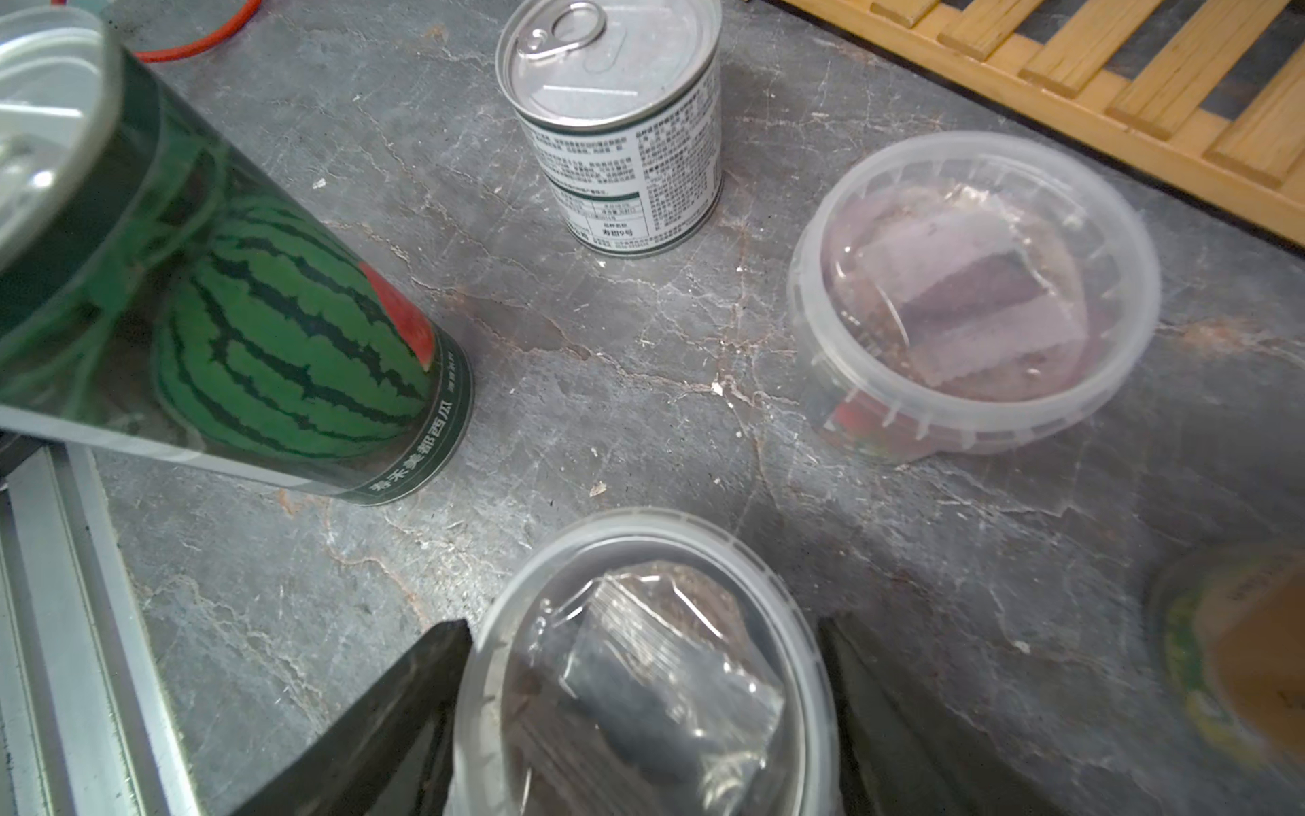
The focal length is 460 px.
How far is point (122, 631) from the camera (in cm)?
17.7
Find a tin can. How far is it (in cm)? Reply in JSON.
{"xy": [609, 72], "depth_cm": 14.9}
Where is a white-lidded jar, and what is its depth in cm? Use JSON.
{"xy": [976, 253], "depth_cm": 10.5}
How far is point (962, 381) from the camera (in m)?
0.095
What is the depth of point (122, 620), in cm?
17.8
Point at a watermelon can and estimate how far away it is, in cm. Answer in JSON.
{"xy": [206, 338], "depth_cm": 9.4}
